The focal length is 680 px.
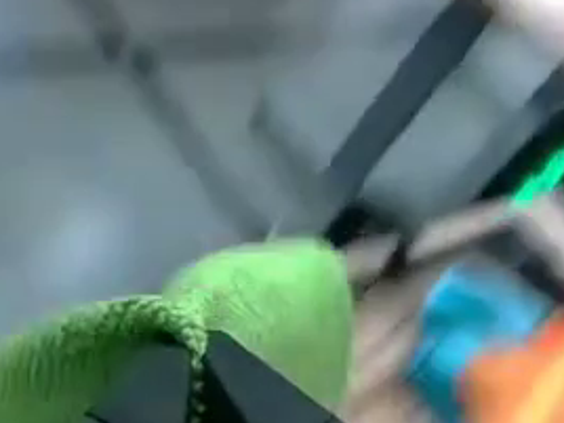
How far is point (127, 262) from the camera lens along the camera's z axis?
66.20 inches

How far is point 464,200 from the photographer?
2.554m

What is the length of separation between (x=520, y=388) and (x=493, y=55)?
2994mm

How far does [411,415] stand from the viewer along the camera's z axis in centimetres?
60.2

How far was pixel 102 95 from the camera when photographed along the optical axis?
2086 mm

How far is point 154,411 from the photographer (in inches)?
2.89

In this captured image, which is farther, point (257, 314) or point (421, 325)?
point (421, 325)

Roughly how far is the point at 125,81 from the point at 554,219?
1.585 meters

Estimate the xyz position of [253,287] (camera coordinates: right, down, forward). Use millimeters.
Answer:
(-6, 15, 134)

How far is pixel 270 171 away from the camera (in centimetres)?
219.2

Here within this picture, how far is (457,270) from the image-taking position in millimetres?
751

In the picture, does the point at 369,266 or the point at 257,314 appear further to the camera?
the point at 369,266

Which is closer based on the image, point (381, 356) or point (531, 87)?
point (381, 356)

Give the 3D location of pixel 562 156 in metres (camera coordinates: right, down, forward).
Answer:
(0.825, -0.160, 2.292)

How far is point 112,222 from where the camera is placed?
1750 millimetres

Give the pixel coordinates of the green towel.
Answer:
(232, 318)

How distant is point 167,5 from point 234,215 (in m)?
1.061

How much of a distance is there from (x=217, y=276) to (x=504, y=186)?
2412 mm
